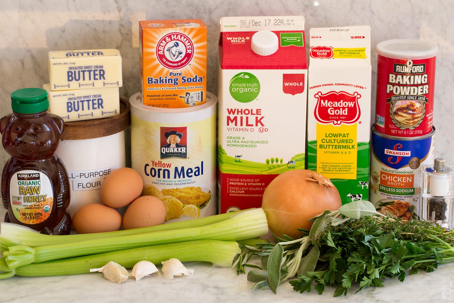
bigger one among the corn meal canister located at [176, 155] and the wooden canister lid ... the corn meal canister
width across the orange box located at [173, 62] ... 2.9 in
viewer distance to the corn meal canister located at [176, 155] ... 33.4 in
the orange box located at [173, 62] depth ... 33.0 in
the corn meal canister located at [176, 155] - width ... 3.9 in
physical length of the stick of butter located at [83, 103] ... 3.0 in
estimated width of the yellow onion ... 3.1 in
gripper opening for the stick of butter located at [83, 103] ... 1.3 in
